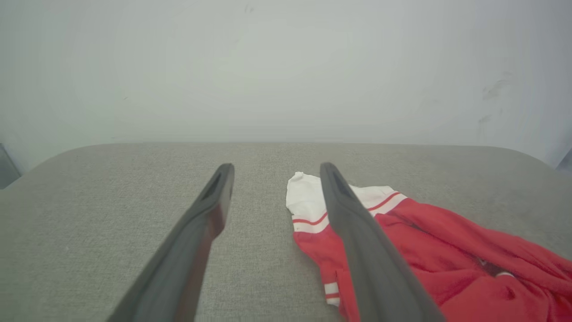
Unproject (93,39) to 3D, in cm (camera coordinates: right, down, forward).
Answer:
(-43.5, -26.0, 47.4)

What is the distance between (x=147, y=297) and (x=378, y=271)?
5.9 centimetres

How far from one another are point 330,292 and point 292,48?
50.7cm

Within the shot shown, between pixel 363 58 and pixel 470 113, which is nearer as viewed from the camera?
pixel 363 58

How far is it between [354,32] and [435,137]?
1.422 ft

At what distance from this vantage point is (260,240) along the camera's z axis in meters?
0.242

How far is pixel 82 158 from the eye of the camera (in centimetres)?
38.3

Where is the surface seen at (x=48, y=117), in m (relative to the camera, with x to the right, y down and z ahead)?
(-0.627, -0.095, 0.547)

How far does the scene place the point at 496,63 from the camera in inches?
23.41

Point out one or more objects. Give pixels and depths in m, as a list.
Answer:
- garment (447, 250): 0.189 m

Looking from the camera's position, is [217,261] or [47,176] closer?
[217,261]

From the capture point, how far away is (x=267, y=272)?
8.32 inches

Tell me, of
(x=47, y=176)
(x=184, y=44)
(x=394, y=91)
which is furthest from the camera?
(x=394, y=91)

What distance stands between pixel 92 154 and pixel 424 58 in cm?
79.6

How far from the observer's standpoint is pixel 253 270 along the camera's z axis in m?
0.213

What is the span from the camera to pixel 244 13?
0.483 metres

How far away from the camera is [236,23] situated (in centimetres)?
49.1

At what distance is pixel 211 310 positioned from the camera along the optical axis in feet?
0.597
